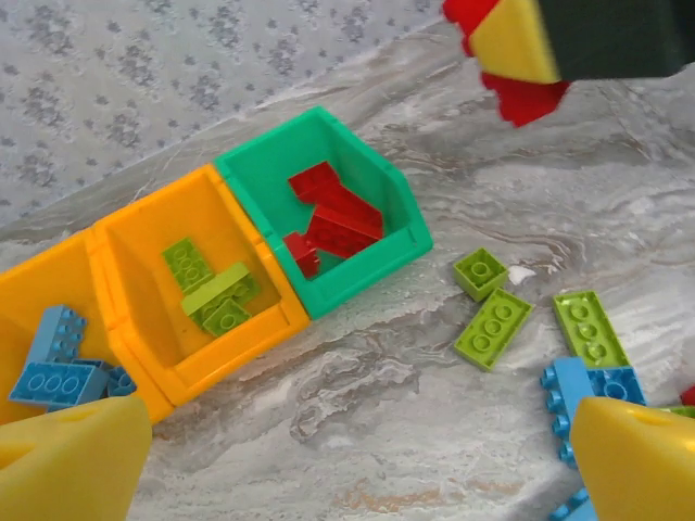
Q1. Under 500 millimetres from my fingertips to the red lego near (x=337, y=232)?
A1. Yes

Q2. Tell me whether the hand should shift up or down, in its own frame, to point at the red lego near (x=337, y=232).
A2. down

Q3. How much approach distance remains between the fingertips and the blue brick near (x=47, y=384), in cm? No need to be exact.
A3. 18

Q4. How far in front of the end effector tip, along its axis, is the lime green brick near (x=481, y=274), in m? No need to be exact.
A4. 0.24

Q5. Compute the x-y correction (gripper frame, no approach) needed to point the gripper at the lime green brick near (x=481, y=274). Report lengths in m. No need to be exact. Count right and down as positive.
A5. 0.10, 0.09

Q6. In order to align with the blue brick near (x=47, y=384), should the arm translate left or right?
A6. left

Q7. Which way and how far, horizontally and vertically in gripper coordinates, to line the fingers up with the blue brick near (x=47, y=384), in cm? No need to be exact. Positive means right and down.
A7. -24, 15

